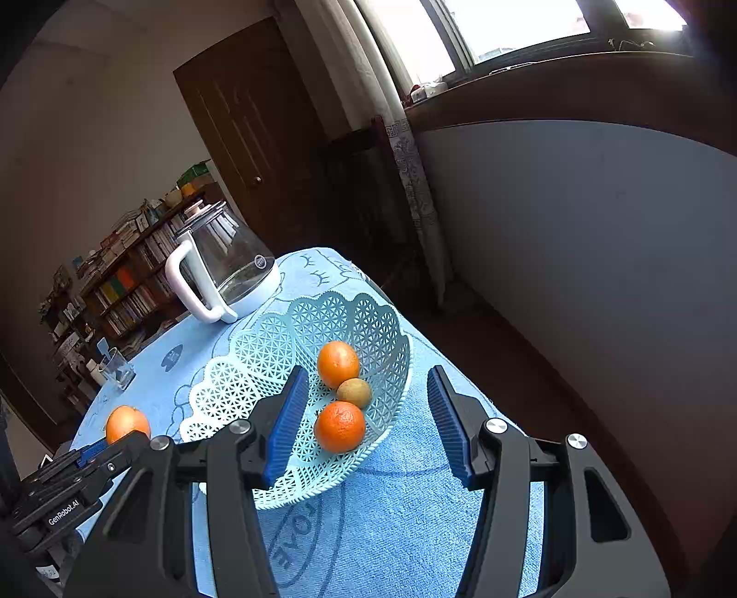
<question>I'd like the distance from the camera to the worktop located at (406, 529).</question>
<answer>Approx. 4.9 in.</answer>
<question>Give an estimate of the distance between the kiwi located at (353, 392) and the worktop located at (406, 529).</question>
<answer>Approx. 4.4 in.</answer>
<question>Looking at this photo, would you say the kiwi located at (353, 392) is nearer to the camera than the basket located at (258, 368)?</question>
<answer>Yep.</answer>
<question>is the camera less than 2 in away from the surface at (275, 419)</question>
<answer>Nope.</answer>
